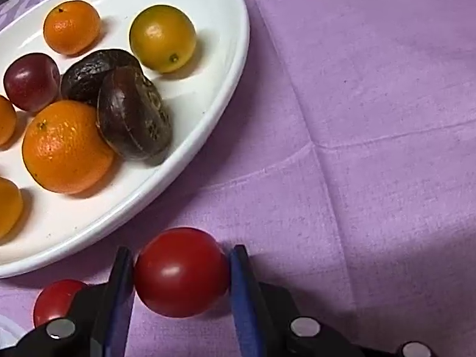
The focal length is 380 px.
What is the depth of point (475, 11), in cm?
15.0
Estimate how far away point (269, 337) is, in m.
0.077
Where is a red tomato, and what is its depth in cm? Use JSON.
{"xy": [183, 269], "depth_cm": 11.2}
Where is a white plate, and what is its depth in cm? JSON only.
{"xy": [61, 225], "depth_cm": 17.7}
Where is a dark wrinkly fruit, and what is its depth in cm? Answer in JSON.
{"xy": [133, 115], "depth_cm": 15.5}
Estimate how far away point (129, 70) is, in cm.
16.6
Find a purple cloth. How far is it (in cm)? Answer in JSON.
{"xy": [440, 147], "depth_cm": 12.6}
